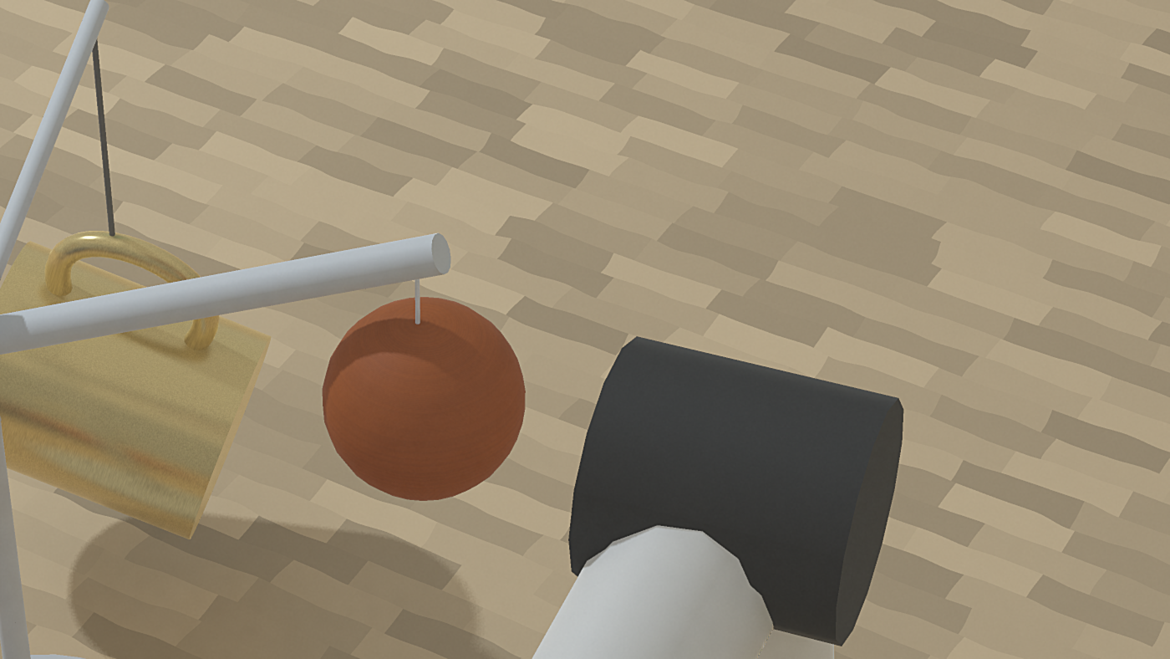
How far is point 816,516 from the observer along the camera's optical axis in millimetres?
813

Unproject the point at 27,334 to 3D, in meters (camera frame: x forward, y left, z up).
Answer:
(1.095, 0.185, -0.002)

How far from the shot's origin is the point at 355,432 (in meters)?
1.058

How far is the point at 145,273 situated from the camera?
1485 millimetres

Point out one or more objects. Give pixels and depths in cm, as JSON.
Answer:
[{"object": "mug", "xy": [124, 390], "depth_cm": 125.0}]

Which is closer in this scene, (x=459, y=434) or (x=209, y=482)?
(x=459, y=434)

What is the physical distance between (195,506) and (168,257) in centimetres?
9.8

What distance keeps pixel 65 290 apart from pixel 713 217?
1.220 ft

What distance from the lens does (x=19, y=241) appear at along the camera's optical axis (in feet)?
4.923

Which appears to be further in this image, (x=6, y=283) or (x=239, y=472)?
(x=239, y=472)

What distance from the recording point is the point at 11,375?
4.095 feet

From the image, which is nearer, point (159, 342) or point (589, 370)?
point (159, 342)

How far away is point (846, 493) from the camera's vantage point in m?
0.812

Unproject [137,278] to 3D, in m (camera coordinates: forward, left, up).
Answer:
(1.482, 0.201, 0.023)

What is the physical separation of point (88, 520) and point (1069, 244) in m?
0.469

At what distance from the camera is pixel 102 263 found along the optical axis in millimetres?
1489

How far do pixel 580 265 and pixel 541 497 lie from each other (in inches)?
6.07

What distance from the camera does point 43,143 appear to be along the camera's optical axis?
3.749ft
